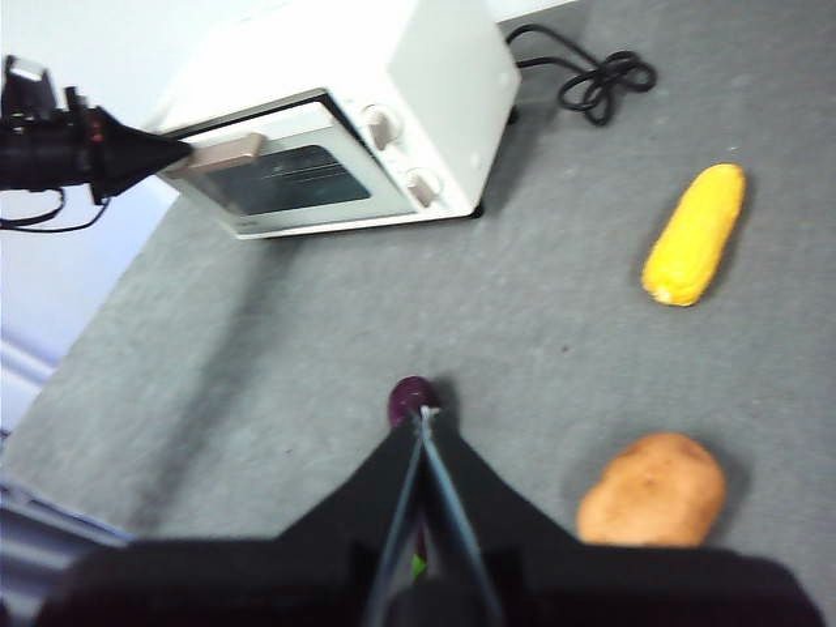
How far left/right must the TCP travel to sit in line with the potato at column 660, row 495?
Options: right by 13.0 centimetres | left by 13.0 centimetres
Answer: right by 13.0 centimetres
what's the side-to-side gap from the fingers to the yellow fruit at column 683, row 260
Options: left by 18.3 centimetres | right by 18.3 centimetres
Answer: right by 18.3 centimetres
How deep is the potato at column 660, row 495 relative to the fingertips, in the gripper's pointing direction?
Options: 15.6 centimetres | 32.5 centimetres | 22.5 centimetres
Answer: 15.6 centimetres
wrist camera: gripper needs up or down to point at the potato at column 660, row 495?
Options: down | up
Answer: down
How much approach distance remains between the fingertips and the yellow fruit at column 683, row 260?
Options: 29.1 centimetres | 18.2 centimetres
Answer: 29.1 centimetres
